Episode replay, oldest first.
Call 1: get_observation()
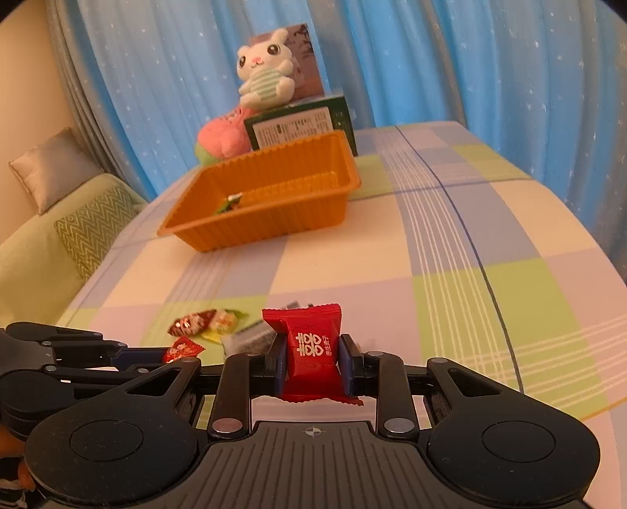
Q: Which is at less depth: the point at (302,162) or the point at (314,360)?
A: The point at (314,360).
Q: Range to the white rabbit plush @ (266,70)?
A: 0.477 m.
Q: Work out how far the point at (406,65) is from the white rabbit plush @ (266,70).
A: 0.441 m.
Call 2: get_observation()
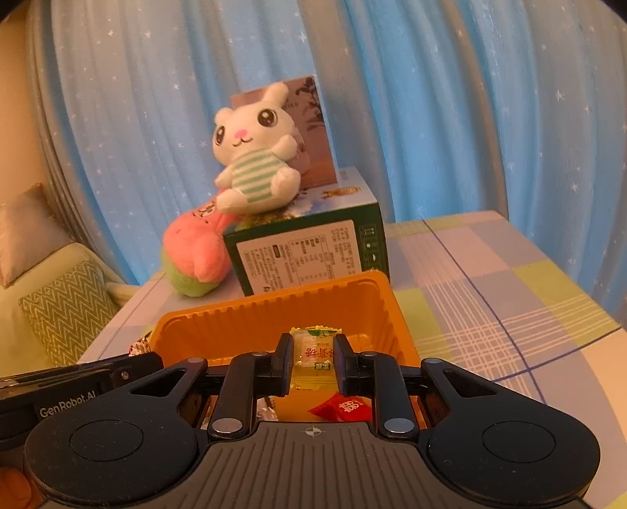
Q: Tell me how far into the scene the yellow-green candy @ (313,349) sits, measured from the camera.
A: 0.128 m.
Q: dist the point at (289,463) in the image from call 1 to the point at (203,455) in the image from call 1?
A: 0.018 m.
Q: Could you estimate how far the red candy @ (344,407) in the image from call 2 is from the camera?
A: 0.223 m.
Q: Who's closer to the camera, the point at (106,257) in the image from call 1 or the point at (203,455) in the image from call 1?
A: The point at (203,455) in the image from call 1.
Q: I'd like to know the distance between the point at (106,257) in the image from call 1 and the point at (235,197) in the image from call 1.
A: 0.327 m.
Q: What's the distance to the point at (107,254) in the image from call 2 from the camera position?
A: 1.147 m.
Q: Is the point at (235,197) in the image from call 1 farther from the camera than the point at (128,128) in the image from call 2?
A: No.
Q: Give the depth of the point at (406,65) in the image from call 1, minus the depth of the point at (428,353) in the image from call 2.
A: 0.371 m.
